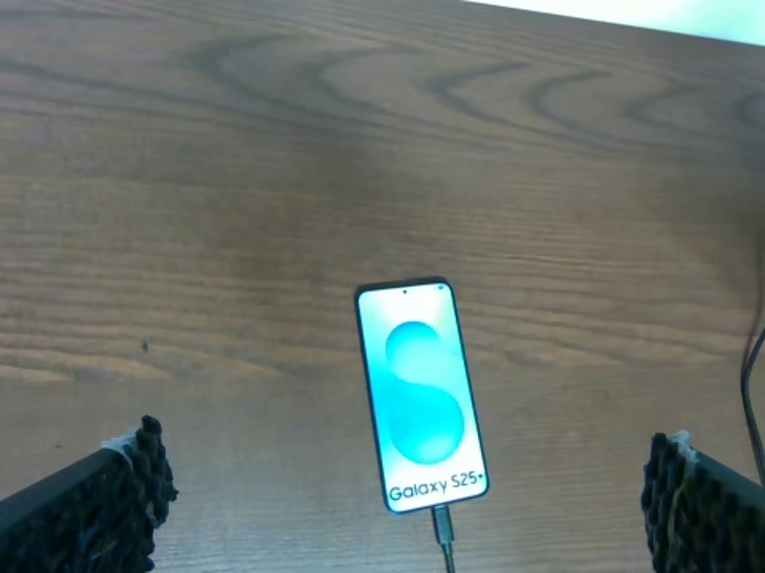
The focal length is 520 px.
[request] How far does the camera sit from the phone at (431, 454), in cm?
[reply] 35.9 cm
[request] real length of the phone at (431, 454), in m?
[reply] 0.158 m
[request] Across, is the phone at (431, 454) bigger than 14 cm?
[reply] no
